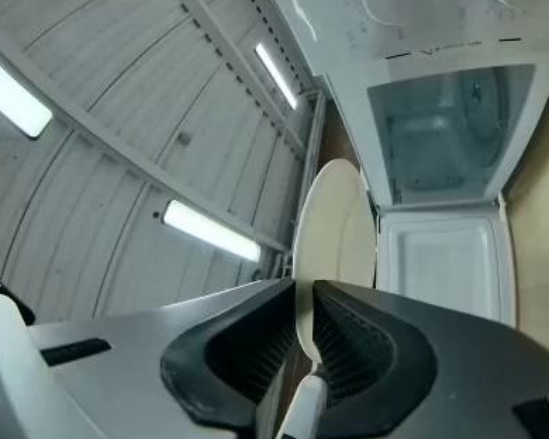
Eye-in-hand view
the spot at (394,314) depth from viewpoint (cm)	7
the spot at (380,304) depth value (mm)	78
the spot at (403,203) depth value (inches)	15
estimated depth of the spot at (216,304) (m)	0.08
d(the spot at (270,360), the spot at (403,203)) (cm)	38
